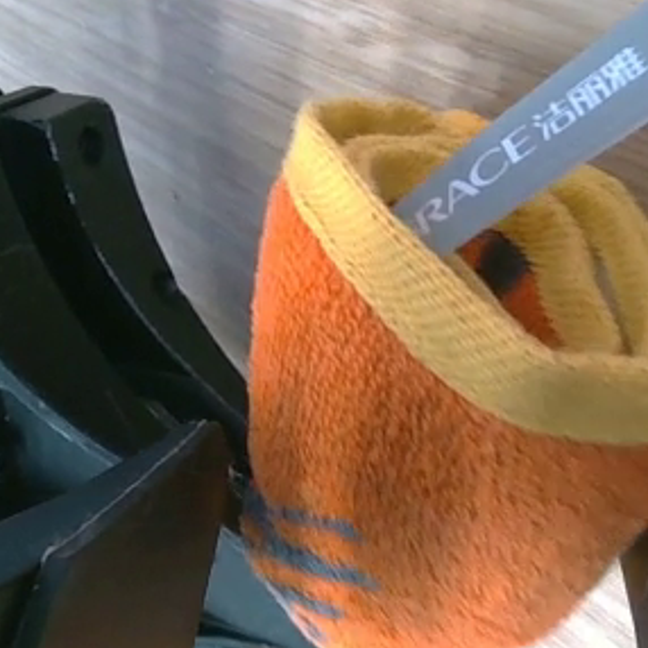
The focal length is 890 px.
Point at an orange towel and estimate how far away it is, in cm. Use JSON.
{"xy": [479, 415], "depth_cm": 9.5}
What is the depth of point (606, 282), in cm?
11.6
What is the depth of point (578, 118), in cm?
9.5
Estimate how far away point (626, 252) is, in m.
0.117
